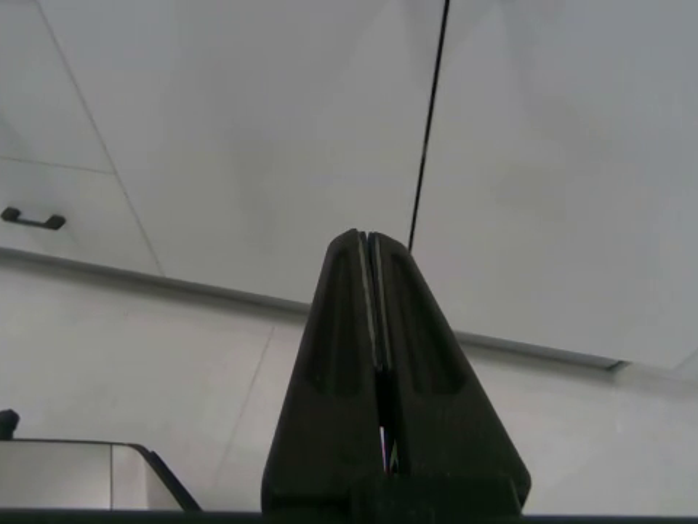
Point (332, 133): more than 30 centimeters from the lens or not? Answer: yes
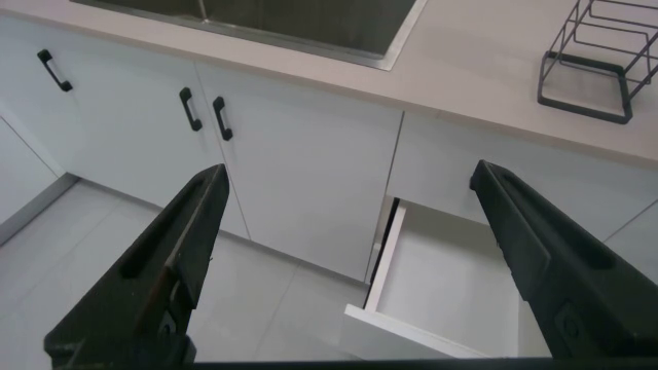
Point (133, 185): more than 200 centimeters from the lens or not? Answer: no
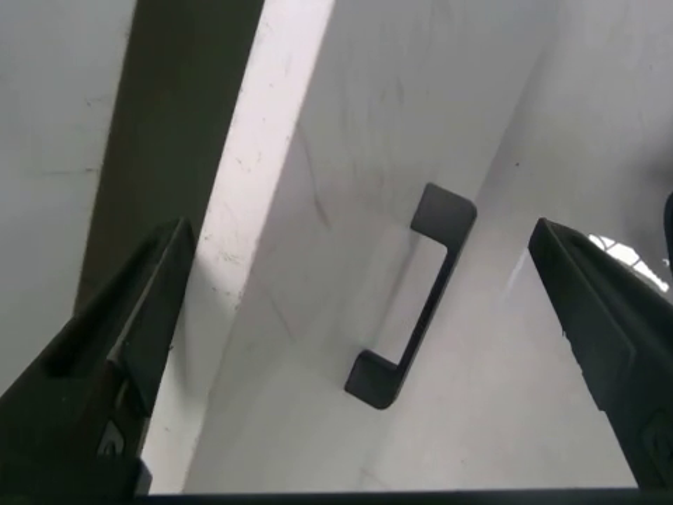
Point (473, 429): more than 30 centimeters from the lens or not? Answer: yes
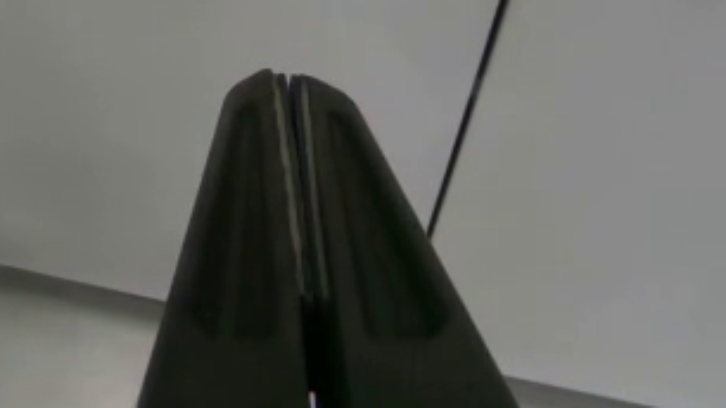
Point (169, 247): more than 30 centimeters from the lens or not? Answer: yes
